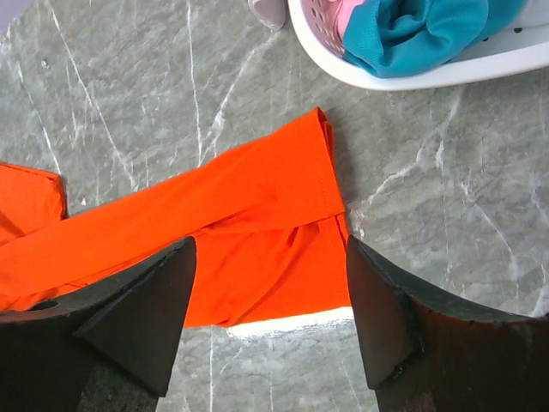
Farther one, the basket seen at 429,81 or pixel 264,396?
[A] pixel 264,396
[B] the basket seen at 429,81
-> [A] pixel 264,396
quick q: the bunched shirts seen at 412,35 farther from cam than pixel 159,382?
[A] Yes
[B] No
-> [A] Yes
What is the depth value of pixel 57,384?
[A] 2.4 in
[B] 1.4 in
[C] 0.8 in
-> [A] 2.4 in
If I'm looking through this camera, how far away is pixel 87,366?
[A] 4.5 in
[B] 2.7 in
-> [B] 2.7 in
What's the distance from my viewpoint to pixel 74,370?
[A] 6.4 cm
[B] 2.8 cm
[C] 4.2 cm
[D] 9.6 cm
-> [A] 6.4 cm
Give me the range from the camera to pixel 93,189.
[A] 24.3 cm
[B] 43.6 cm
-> [B] 43.6 cm
